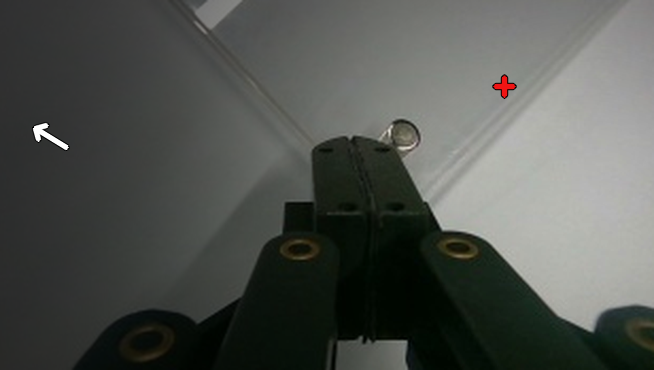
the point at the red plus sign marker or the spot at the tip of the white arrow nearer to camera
spot at the tip of the white arrow

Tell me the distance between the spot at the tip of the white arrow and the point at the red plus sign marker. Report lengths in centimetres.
12.5

